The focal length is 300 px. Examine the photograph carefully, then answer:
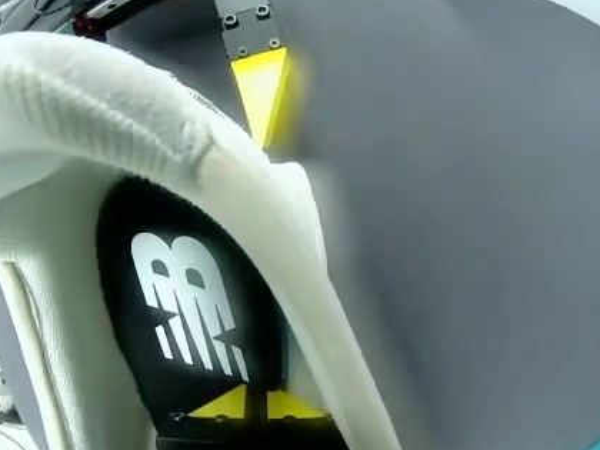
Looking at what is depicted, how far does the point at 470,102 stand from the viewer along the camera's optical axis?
13.0cm

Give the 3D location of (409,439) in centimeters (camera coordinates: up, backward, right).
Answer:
(-10.5, -11.8, 6.1)

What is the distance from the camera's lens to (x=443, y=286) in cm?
12.4

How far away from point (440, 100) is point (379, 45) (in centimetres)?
4.1

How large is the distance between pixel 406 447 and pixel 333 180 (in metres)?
0.138

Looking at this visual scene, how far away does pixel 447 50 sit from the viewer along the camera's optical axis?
0.132 metres

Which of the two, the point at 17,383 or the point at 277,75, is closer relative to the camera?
the point at 277,75

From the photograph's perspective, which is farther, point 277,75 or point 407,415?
point 407,415

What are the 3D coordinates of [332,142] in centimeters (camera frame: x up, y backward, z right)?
(3.7, -12.9, 1.5)

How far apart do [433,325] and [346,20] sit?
0.158m

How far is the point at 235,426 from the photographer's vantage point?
2.72 inches

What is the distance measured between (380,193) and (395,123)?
0.035m

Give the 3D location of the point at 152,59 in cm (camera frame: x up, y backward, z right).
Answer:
(9.4, -13.2, -7.5)

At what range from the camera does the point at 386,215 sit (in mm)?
127

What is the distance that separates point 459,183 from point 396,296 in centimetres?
6.1

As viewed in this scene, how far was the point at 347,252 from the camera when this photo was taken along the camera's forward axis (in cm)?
12.6

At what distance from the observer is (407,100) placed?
5.12 inches

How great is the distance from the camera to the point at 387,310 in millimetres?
124

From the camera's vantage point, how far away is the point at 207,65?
132 millimetres

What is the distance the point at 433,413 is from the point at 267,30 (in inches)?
7.11
